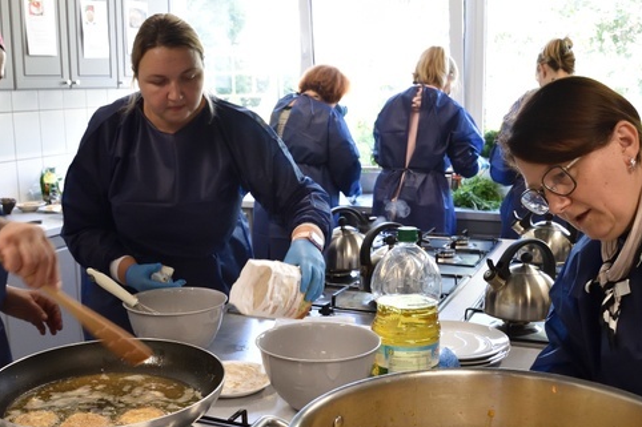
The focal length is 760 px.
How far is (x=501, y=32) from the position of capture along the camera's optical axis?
17.7 feet

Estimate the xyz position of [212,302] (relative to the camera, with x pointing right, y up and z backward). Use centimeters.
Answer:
(-27, -22, -188)

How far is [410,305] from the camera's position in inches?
56.4

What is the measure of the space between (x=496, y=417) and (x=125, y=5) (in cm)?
433

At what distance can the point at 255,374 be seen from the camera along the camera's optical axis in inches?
64.3

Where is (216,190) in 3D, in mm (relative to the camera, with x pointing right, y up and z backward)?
(-323, 69, -2334)

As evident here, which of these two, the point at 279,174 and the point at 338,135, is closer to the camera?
the point at 279,174

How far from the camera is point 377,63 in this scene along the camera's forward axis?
5711mm

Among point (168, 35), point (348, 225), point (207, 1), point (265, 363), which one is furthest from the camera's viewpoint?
point (207, 1)

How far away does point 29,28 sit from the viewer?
4.08 meters

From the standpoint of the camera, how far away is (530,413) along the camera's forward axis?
1.03 meters

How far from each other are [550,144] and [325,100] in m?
3.48

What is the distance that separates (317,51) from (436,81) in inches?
53.5

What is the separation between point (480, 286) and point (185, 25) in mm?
1253

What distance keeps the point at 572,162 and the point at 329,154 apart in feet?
11.1

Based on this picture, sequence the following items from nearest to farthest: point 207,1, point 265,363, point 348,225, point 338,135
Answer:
point 265,363 < point 348,225 < point 338,135 < point 207,1

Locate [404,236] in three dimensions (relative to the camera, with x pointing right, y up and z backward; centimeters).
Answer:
(21, -6, -189)

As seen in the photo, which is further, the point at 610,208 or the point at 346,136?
the point at 346,136

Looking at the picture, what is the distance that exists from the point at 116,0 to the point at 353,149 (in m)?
1.73

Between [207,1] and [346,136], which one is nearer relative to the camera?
[346,136]

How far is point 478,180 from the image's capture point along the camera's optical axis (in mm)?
5417

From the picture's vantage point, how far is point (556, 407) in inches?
39.9

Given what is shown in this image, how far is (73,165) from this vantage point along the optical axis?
2.28 m
